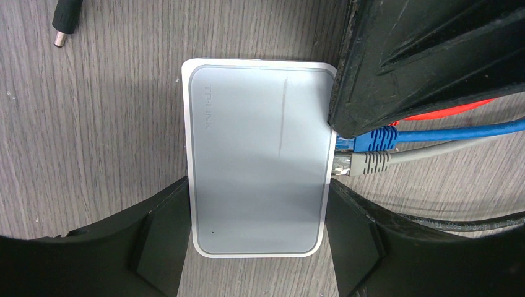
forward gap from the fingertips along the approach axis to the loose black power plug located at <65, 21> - 3 cm.
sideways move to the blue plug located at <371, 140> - 6 cm to the right.
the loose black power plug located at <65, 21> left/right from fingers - 8 cm to the left.
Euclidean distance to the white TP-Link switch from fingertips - 3 cm.
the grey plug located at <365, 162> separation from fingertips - 6 cm.
